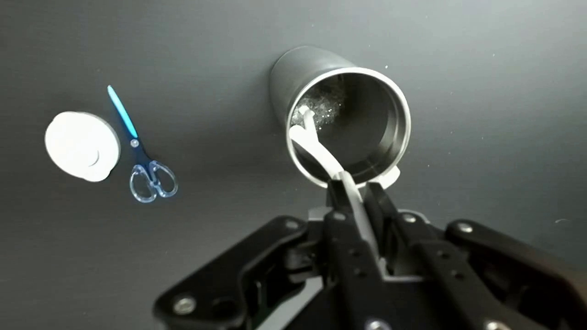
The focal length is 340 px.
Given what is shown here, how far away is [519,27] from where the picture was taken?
433 mm

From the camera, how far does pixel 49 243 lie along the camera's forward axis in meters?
0.49

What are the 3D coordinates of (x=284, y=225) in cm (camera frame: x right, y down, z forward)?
(-0.4, 2.1, 11.8)

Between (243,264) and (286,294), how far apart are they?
3.1 centimetres

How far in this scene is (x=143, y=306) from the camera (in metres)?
0.55

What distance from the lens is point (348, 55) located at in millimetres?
427

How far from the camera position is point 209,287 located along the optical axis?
8.9 centimetres

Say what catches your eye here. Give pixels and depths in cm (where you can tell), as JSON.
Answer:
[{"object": "white round lid", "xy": [82, 145], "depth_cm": 42.8}, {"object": "brush", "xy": [323, 155]}]

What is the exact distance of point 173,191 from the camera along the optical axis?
0.47 meters

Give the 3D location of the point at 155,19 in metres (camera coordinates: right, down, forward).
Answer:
(-0.163, -0.172, 0.392)

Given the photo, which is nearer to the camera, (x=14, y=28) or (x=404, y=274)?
(x=404, y=274)

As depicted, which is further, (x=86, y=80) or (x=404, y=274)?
(x=86, y=80)

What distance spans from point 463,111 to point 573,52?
6.26 inches

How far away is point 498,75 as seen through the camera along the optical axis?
0.45 metres

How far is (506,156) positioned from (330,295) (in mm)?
516

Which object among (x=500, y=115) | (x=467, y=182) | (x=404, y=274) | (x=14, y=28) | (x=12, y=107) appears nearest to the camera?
(x=404, y=274)

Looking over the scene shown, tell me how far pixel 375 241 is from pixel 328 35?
1.104ft

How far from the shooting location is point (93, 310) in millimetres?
543
